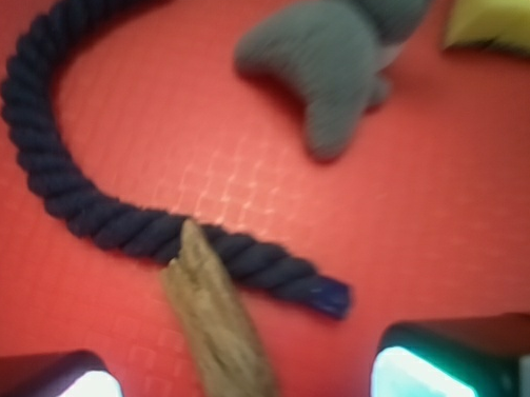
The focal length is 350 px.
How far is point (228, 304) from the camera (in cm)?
9.9
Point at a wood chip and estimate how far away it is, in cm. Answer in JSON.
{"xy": [223, 342], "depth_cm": 10.0}
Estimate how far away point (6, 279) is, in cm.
12.1
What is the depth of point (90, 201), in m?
0.114
